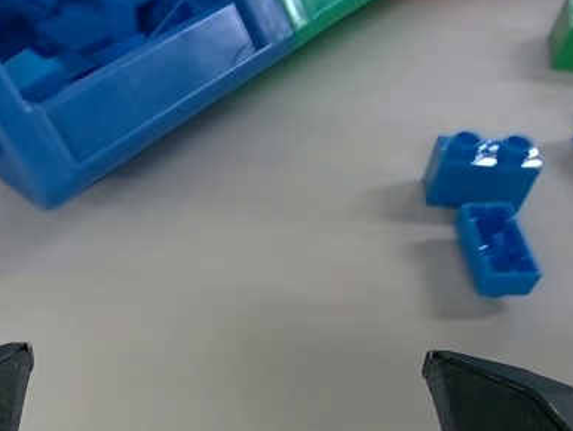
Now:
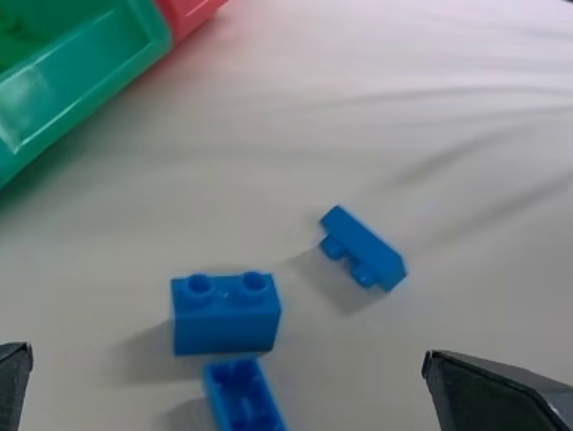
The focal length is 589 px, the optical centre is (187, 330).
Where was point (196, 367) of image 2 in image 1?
[445, 216]
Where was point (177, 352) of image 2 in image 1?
[428, 203]
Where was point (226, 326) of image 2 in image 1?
[483, 180]
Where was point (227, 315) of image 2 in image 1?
[487, 169]
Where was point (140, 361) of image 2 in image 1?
[395, 205]
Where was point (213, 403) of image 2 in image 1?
[463, 238]
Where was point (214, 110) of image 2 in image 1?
[480, 12]
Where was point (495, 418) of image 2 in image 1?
on the gripper
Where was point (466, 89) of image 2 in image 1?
out of view
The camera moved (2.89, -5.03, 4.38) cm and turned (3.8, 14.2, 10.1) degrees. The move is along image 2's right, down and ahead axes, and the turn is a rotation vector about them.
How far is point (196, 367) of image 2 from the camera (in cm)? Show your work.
In image 1: (445, 216)
Lens distortion: small
Corrected for the turn = (445, 216) rotated by (-3.8, -14.2, -10.1) degrees = (266, 235)
Disparity in y = 235 - 367 = -132 px
Pixels from centre = 235 - 330 = -95 px
Depth = (focal length · move down - pixels from centre · move ahead) / disparity = (589 · (-5.03) - (-95) · 4.38) / (-132) = (-2962.67 - (-416.1)) / (-132) = -2546.57 / (-132) = 19.3 cm
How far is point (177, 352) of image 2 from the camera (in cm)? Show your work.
In image 1: (428, 203)
Lens distortion: small
Corrected for the turn = (428, 203) rotated by (-3.8, -14.2, -10.1) degrees = (249, 225)
Disparity in y = 225 - 352 = -127 px
Pixels from centre = 225 - 330 = -105 px
Depth = (focal length · move down - pixels from centre · move ahead) / disparity = (589 · (-5.03) - (-105) · 4.38) / (-127) = (-2962.67 - (-459.9)) / (-127) = -2502.77 / (-127) = 19.7 cm
